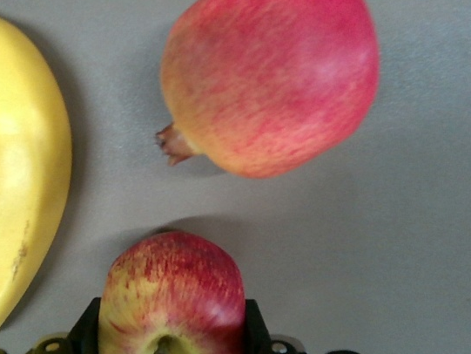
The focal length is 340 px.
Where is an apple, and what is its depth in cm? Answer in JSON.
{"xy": [171, 333], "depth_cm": 12.9}
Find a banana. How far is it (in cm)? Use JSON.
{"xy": [19, 116], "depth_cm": 14.0}
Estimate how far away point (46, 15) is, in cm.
16.2
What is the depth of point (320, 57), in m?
0.097
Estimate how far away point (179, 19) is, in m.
0.116
